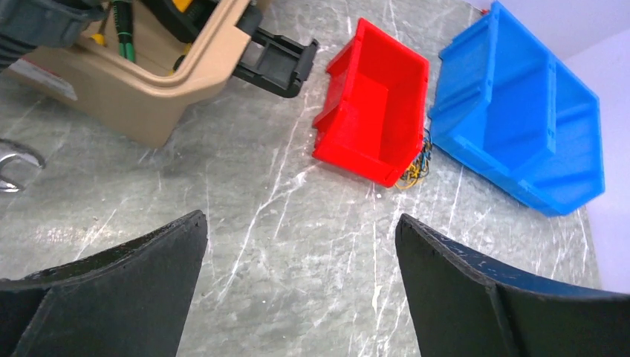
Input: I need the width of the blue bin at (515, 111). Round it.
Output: 36 centimetres
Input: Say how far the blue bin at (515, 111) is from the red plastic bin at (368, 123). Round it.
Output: 29 centimetres
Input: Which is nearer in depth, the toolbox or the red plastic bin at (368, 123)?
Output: The toolbox
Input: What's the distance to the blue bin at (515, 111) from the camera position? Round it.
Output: 55 centimetres
